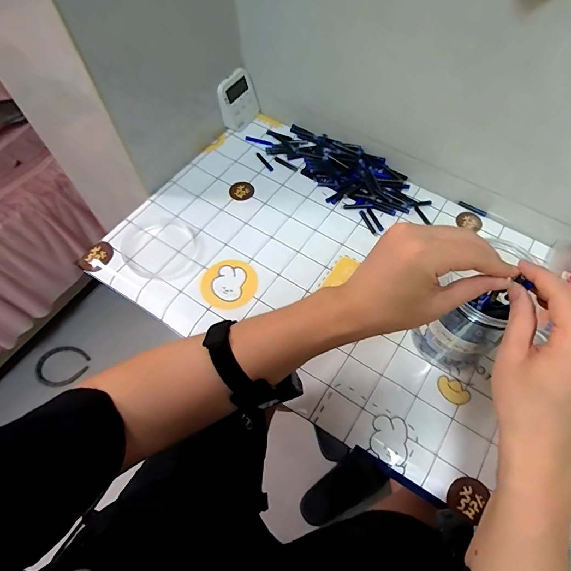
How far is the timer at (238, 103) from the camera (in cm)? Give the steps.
Edge pixels: (231, 74), (244, 128)
True size ≈ 9.7 cm
Apparent size = √((244 - 231)² + (128 - 74)²) = 56 px
Focal length ≈ 380 px
Distance = focal length × true size / apparent size = 380 × 9.7 / 56 = 65.8 cm
